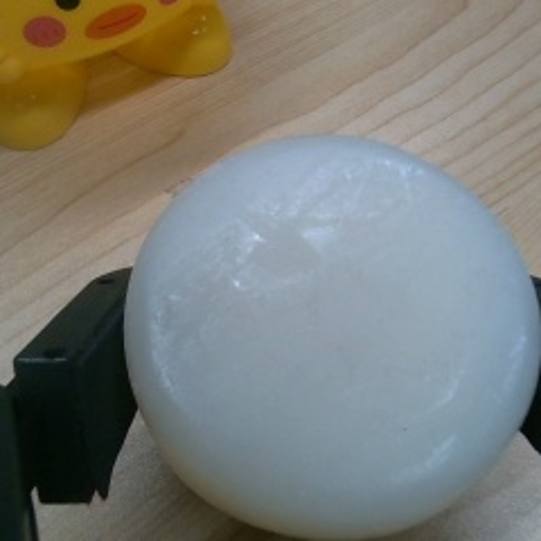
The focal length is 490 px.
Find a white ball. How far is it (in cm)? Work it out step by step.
Pixel: (332, 321)
Endpoints: (127, 338), (539, 338)
Apparent span = 539 − 127 = 412 px
Real span ≈ 6.2 cm
Distance = focal length × real span / apparent span = 490 × 6.2 / 412 = 7.4 cm
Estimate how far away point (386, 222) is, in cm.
7.4
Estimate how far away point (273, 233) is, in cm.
7.3
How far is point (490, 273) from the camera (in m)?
0.07
